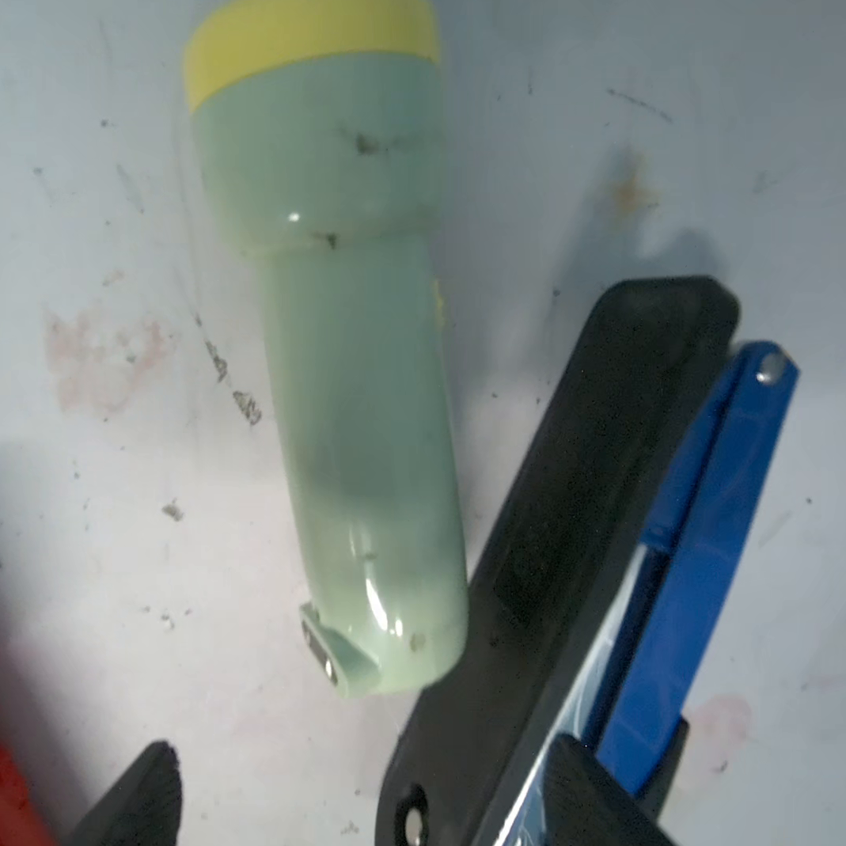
how far left-right is the gripped pale green flashlight relative to the hand
Answer in centimeters.
Answer:
left by 0.6 cm
To have my jaws aim straight at the gripped pale green flashlight, which way in my camera view: up or down?
A. down
B. up
Answer:
B. up
how far forward must the claw go to be level with the gripped pale green flashlight
A. 15.2 cm
B. 9.4 cm
C. 3.6 cm
D. 5.8 cm
Answer:
C. 3.6 cm
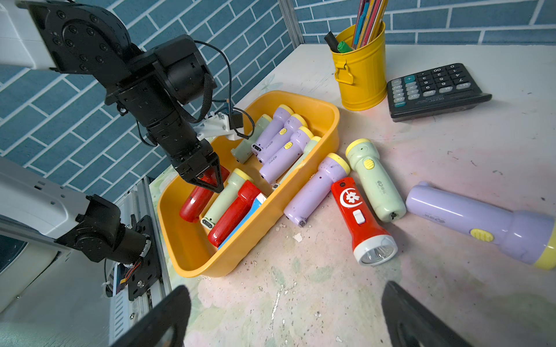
how far left-right is the gripped pale green flashlight at (362, 153) relative to the hand
A. left by 12.1 cm
B. right by 12.1 cm
Answer:
B. right by 12.1 cm
To have my jaws aim straight at the green marker at (344, 48), which way in my camera view: up or down?
A. up
B. down
Answer:
A. up
how far forward must the claw go to be level with the lilac flashlight at (333, 171)
A. 13.5 cm
B. 34.8 cm
C. 55.9 cm
D. 21.7 cm
Answer:
D. 21.7 cm
